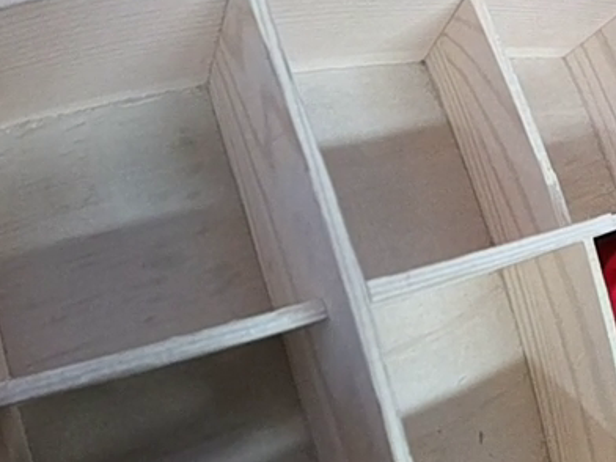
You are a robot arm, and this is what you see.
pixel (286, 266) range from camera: 12.7 cm
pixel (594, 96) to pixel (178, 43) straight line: 16.2 cm
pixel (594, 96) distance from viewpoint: 19.5 cm
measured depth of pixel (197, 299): 13.6 cm
